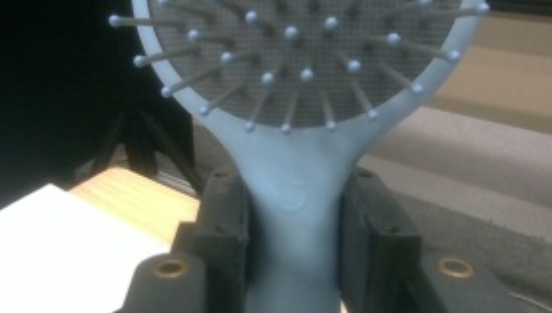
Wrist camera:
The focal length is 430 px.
camera range gap the spot at (535, 48) over the spot at (256, 228)	1.251 metres
nearest to cam (the spot at (397, 70)|the spot at (168, 220))	the spot at (397, 70)
more distant of the spot at (497, 240) / the spot at (62, 234)	the spot at (497, 240)
camera range to the spot at (108, 188)	0.553 metres
the spot at (397, 70) → the spot at (256, 228) length	0.043 metres
the spot at (535, 48) → the spot at (62, 234) length	1.401 metres
